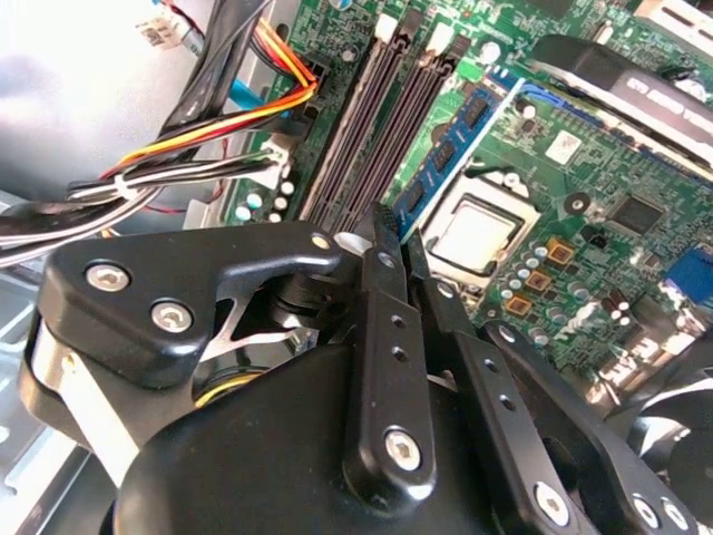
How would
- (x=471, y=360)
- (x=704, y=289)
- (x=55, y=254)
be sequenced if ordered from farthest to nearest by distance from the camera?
1. (x=704, y=289)
2. (x=471, y=360)
3. (x=55, y=254)

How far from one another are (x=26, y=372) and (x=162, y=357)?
0.04 m

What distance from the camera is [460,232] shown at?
0.22 m

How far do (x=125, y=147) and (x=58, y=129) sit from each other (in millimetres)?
35

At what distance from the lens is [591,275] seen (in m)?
0.24

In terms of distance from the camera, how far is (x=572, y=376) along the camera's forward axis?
0.27 m

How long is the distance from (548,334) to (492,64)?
0.16 m

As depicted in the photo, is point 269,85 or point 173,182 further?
point 269,85

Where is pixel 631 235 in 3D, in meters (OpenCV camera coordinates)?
(0.141, -0.014, 0.224)

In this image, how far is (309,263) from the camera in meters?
0.11

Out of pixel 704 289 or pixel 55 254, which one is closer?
pixel 55 254

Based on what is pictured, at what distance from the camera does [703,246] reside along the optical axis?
0.730ft

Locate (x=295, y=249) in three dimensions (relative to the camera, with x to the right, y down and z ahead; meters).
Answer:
(-0.015, -0.004, 0.109)

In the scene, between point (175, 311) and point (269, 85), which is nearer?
point (175, 311)

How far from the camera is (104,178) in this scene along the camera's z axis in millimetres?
164

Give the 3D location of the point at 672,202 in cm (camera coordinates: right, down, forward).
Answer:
(15.5, -3.0, 21.3)

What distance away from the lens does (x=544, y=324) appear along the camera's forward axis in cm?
25.6

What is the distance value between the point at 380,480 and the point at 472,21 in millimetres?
181

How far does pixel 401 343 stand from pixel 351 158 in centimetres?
13.4

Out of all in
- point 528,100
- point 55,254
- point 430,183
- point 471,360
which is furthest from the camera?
point 528,100

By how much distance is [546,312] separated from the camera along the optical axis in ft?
0.82

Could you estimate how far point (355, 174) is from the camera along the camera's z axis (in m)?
0.21

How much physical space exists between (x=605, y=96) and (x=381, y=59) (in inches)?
3.42
